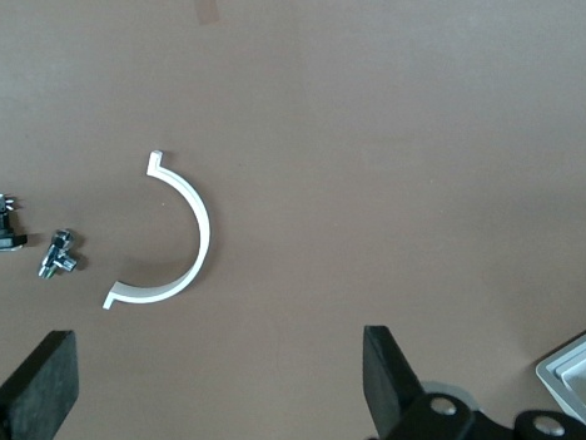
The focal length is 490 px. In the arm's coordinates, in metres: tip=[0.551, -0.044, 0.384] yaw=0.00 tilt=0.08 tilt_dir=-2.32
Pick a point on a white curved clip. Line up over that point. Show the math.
White curved clip: at (125, 293)
Where the gripper would land: (262, 160)
Offset right in the image ≈ -0.160 m
Offset up in the image ≈ -0.152 m
Image right, in the arm's axes = (cos(yaw), sin(yaw)) = (cos(0.00), sin(0.00)) = (1.000, 0.000)
Image up, in the arm's axes = (-sin(yaw), cos(yaw)) = (0.000, 1.000)
Move = offset right · image right + offset up · image up = -0.160 · (1.000, 0.000) + (-0.152) · (0.000, 1.000) = (-0.160, -0.152) m
New position = tip + move = (0.551, -0.044) + (-0.160, -0.152) = (0.391, -0.196) m
Distance to move = √((-0.160)² + (-0.152)²) = 0.221 m
Lined up already (within 0.02 m)? 0.221 ≥ 0.02, so no
